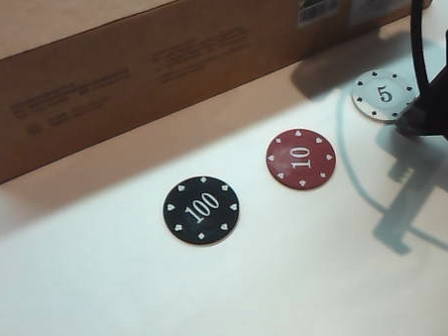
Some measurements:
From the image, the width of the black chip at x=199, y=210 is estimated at four centimetres.
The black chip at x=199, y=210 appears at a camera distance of twenty-three centimetres.
